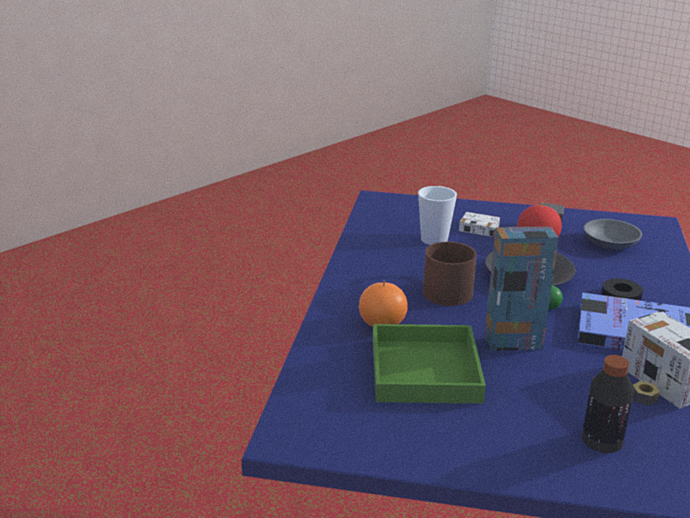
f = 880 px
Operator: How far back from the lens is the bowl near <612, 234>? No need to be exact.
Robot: Around 6 feet.
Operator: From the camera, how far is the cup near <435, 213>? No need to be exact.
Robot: Its depth is about 5 feet.
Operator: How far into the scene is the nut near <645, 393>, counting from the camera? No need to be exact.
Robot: The camera is 4 feet from the nut near <645, 393>.
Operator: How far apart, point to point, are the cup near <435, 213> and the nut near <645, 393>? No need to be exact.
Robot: Straight line: 2 feet.
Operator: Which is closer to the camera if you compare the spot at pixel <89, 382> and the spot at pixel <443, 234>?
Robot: The spot at pixel <443, 234> is nearer.
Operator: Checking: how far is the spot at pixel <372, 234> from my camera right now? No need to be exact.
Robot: Around 6 feet.
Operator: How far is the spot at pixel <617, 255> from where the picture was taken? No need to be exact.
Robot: It's roughly 5 feet from the lens.
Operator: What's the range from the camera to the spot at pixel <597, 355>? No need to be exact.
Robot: Depth: 4 feet.
